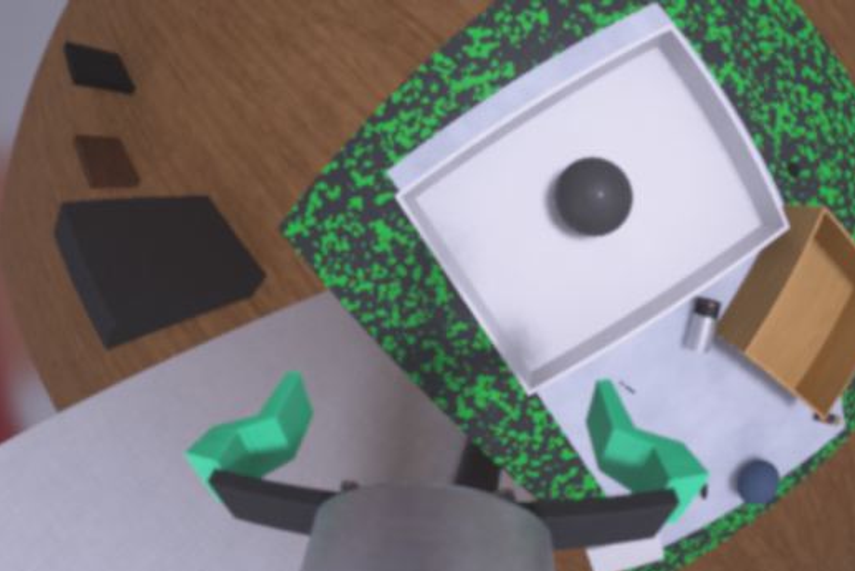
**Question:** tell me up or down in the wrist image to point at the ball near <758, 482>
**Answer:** down

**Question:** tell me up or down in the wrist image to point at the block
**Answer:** down

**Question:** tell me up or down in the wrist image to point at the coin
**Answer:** up

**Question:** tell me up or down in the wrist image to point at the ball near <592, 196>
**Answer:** up

